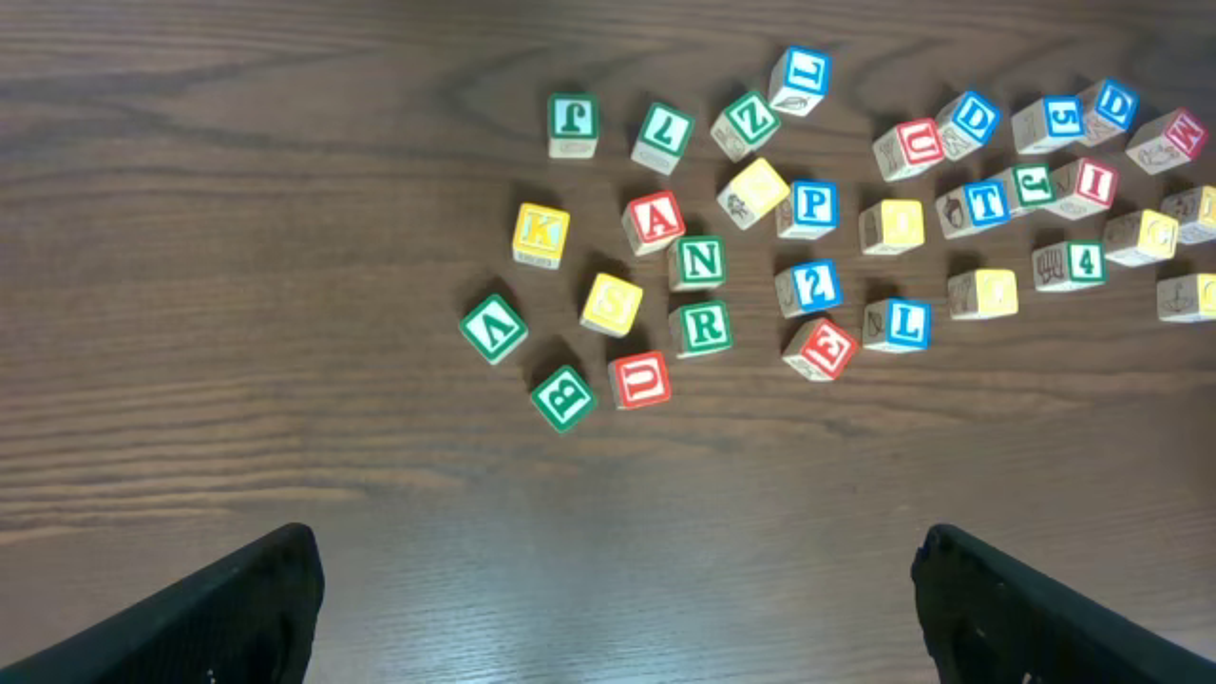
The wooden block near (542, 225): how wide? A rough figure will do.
~3 cm.
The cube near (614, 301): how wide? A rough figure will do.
~3 cm.
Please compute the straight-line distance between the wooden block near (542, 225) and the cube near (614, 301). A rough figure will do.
~6 cm.
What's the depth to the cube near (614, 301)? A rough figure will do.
~38 cm.
